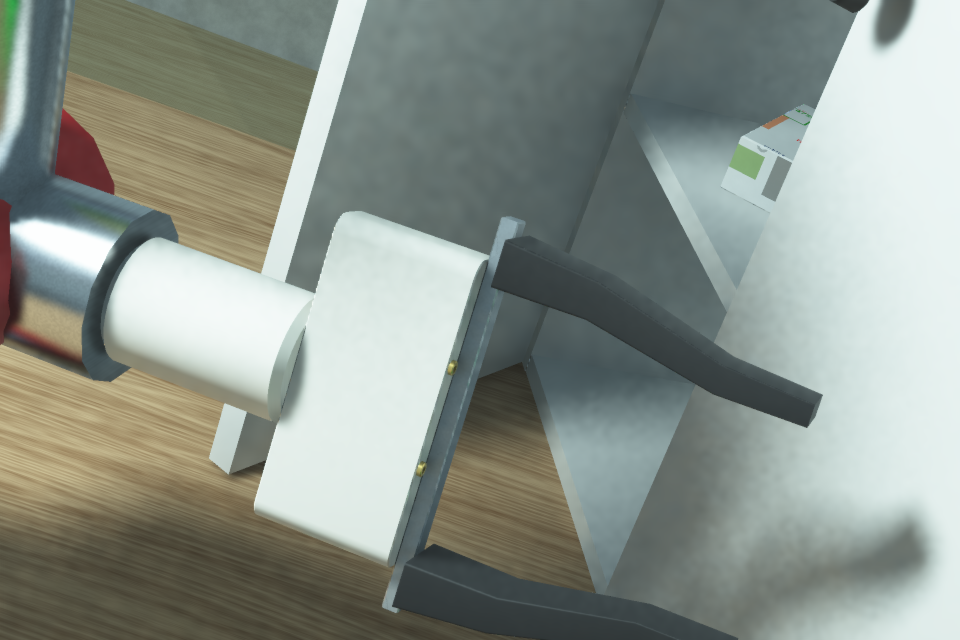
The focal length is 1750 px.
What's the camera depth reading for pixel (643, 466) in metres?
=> Roughly 0.932 m.
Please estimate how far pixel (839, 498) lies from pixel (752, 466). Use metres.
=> Roughly 0.071 m.
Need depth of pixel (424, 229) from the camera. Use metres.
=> Roughly 0.845 m.
